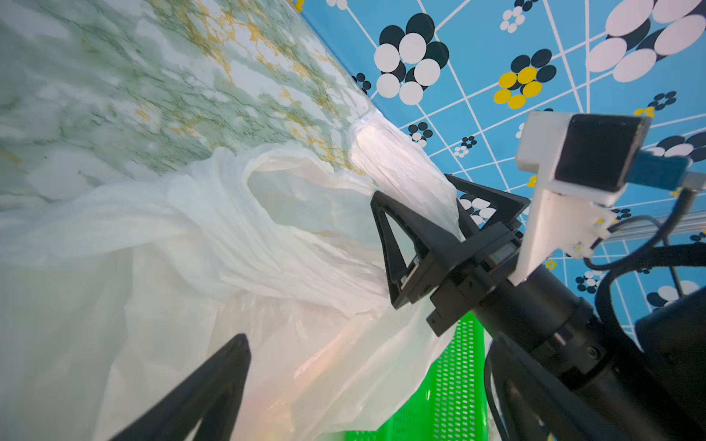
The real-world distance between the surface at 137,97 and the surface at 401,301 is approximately 323 mm.
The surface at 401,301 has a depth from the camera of 163 mm.
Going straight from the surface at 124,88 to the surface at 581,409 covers 386 mm.
